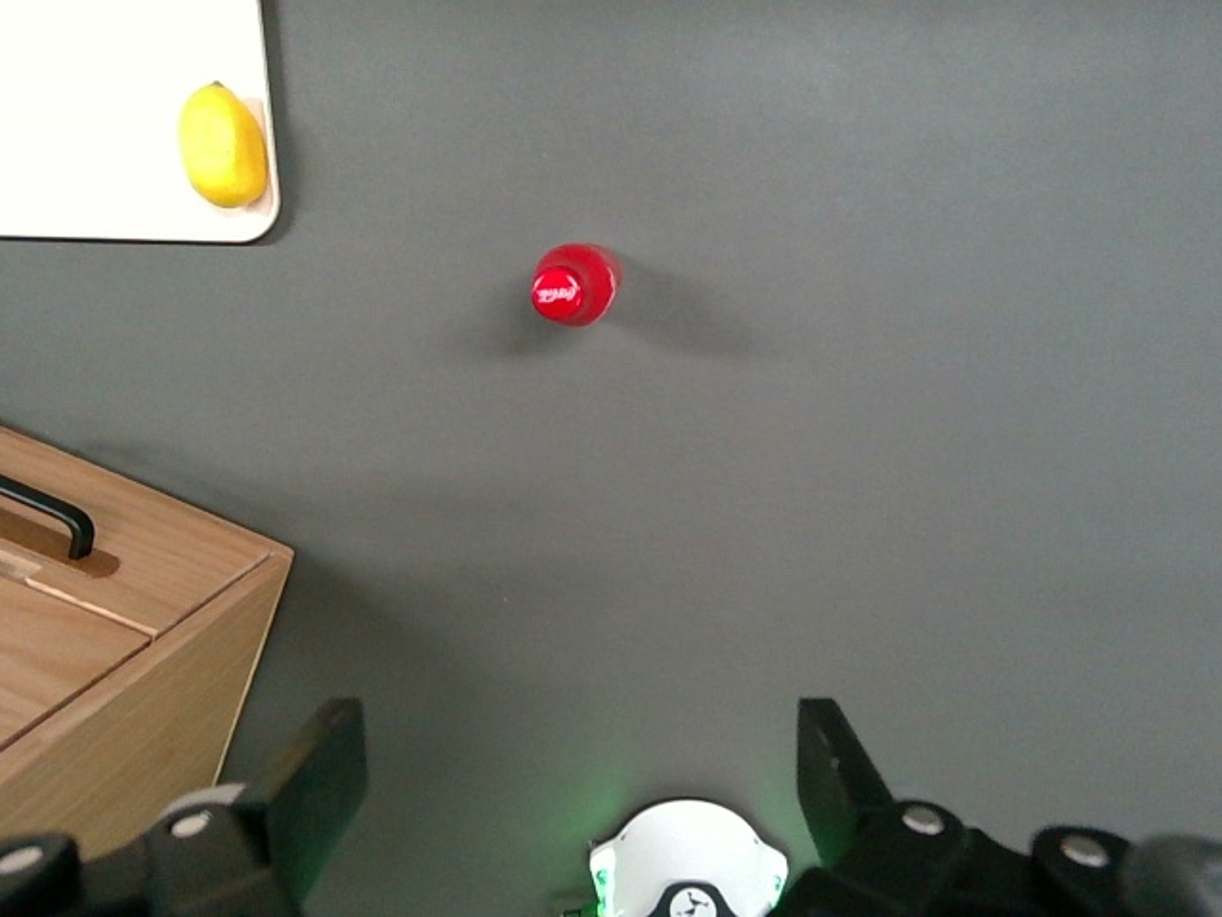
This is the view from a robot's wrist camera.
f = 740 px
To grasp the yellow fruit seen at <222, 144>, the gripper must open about 56 millimetres.
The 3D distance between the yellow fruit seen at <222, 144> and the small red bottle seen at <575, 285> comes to 309 millimetres.
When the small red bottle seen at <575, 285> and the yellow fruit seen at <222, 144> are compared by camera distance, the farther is the yellow fruit.
